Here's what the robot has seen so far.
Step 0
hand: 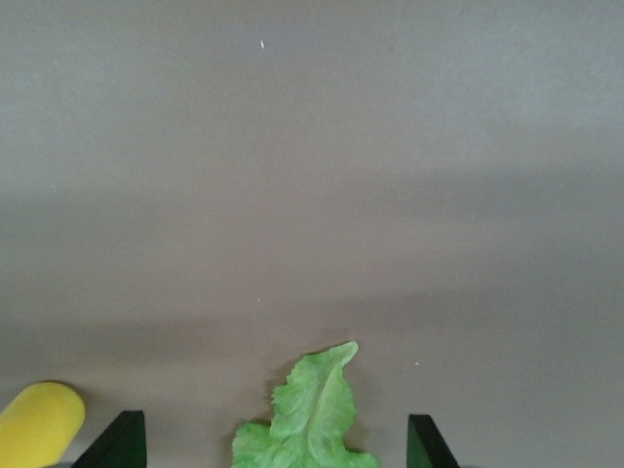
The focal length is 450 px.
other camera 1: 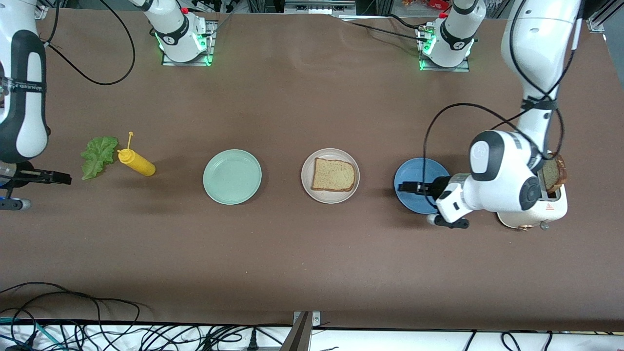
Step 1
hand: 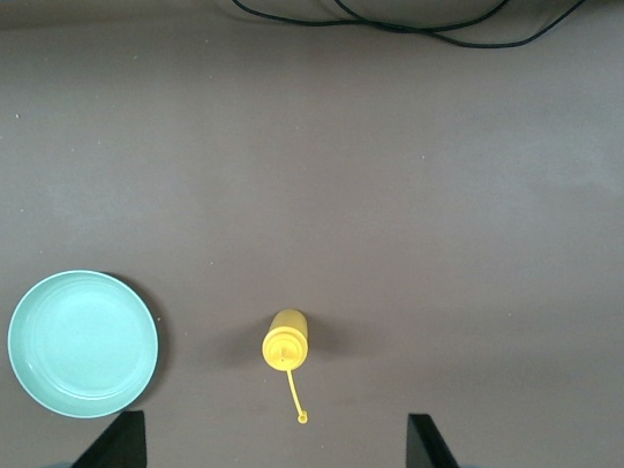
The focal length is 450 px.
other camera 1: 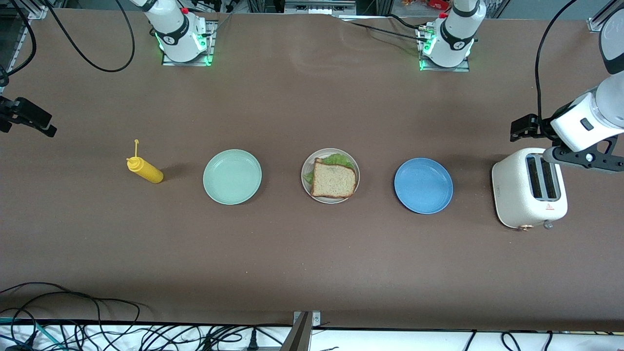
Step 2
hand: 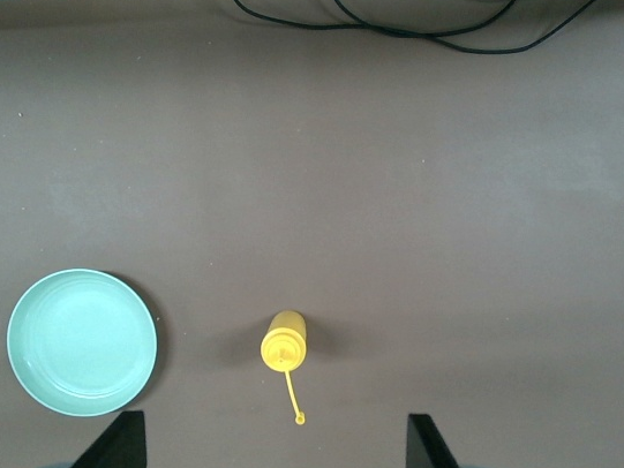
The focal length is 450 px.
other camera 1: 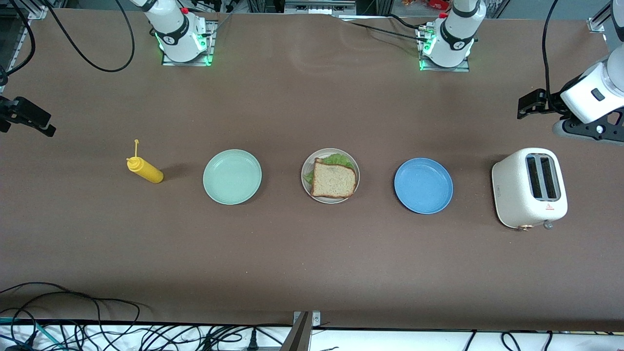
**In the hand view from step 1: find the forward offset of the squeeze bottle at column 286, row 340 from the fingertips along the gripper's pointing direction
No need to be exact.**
0.29 m

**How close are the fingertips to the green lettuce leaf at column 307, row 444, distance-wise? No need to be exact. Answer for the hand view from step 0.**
0.19 m

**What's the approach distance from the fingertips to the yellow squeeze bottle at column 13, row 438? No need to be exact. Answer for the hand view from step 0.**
0.10 m

